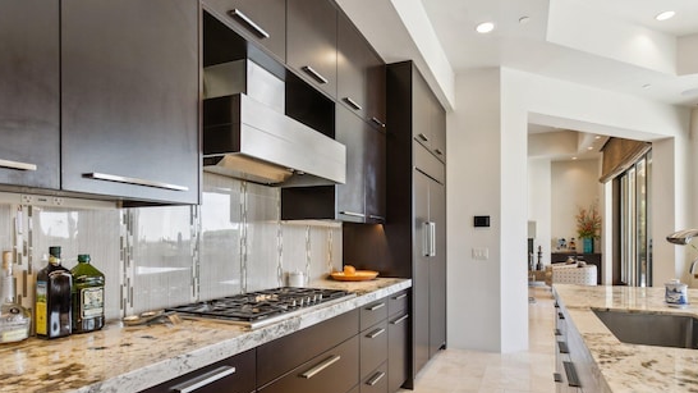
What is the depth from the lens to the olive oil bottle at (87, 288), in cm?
133.9
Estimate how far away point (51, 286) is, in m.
1.252
